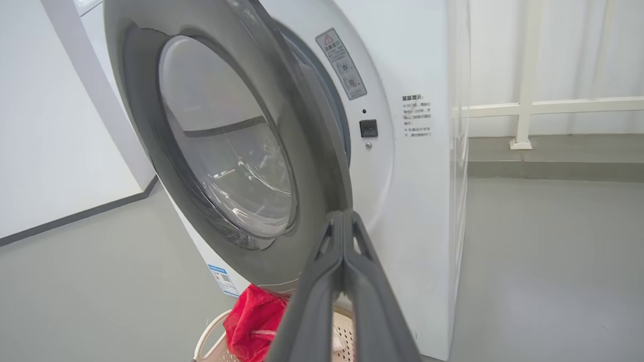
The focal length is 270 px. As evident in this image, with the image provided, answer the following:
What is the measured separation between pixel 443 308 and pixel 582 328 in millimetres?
363

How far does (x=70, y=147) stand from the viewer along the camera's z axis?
172.7cm

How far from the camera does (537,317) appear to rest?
54.5cm

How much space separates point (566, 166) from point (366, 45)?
106.6cm

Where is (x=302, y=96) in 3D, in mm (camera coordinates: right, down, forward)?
(-14, -62, 207)

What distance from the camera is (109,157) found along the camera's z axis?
1.783 metres

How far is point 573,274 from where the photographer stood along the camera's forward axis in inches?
24.17

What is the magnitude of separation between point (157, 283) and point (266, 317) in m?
0.657

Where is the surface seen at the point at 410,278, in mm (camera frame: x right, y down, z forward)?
(142, 157, 422)

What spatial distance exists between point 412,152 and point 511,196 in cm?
85.9

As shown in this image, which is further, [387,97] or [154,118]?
[154,118]

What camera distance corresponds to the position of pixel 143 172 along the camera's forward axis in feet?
6.321

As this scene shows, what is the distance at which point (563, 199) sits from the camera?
874 mm

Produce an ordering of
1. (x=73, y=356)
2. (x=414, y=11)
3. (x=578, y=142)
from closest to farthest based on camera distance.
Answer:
(x=414, y=11)
(x=73, y=356)
(x=578, y=142)

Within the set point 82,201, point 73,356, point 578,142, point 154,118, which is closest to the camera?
point 154,118

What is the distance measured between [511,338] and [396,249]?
1.228ft

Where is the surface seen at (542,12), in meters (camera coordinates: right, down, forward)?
(0.762, -0.586, 0.905)

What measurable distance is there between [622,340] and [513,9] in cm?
108.0

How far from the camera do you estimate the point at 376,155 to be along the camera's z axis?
371mm

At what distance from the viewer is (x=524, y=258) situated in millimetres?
700

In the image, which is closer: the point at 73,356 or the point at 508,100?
the point at 73,356

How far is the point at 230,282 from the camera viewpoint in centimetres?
73.5

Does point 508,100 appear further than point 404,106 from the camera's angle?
Yes
